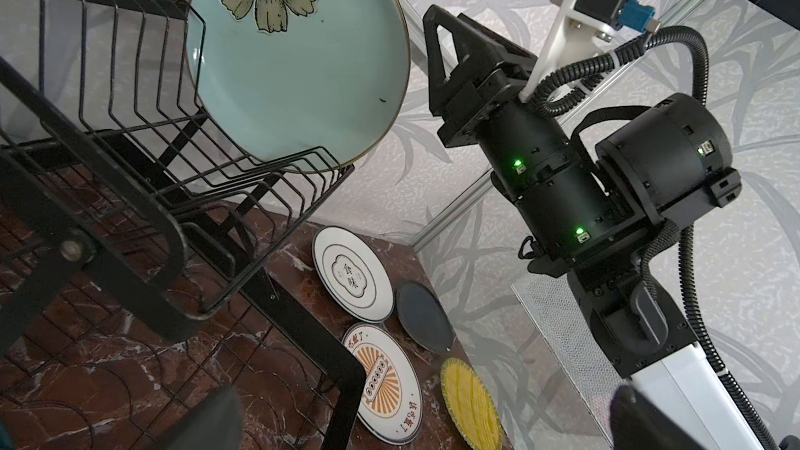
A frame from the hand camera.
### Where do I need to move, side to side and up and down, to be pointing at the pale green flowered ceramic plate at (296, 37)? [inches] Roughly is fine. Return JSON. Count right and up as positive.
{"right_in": -5, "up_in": 2}

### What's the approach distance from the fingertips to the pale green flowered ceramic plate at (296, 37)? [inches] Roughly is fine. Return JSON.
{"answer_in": 12}

